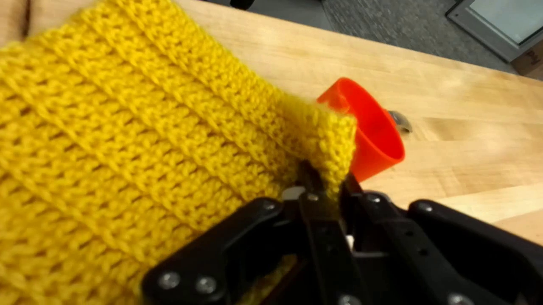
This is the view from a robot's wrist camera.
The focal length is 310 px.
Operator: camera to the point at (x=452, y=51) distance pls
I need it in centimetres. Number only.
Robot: 292.2
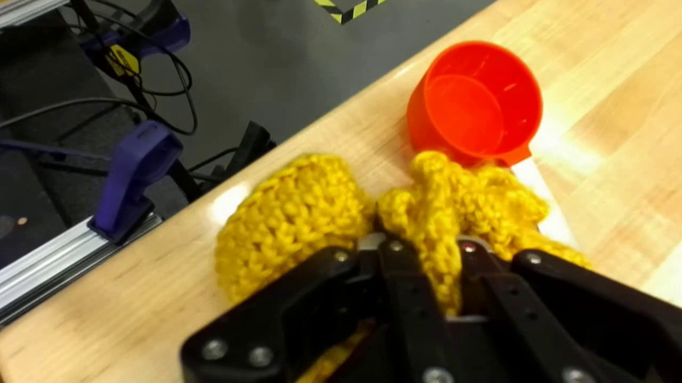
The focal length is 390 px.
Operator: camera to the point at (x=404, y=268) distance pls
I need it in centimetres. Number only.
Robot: 11.5
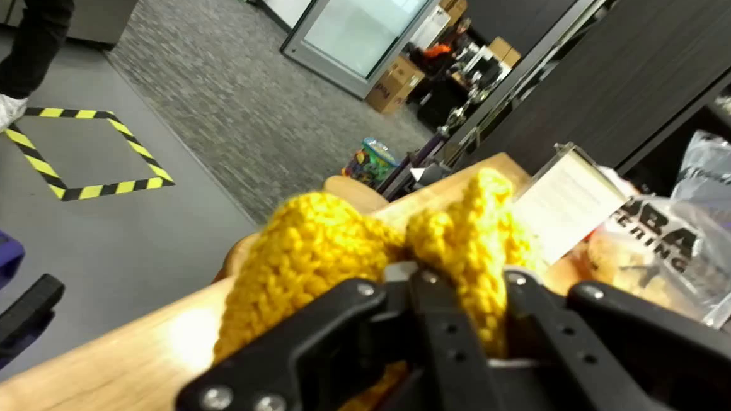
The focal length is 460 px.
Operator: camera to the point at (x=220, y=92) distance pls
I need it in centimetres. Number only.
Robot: 268.8
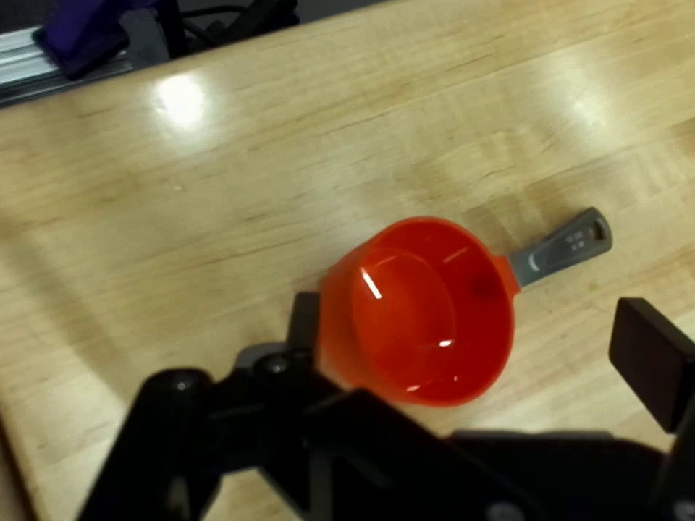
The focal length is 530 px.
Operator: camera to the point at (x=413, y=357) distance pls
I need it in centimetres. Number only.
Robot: 19.0
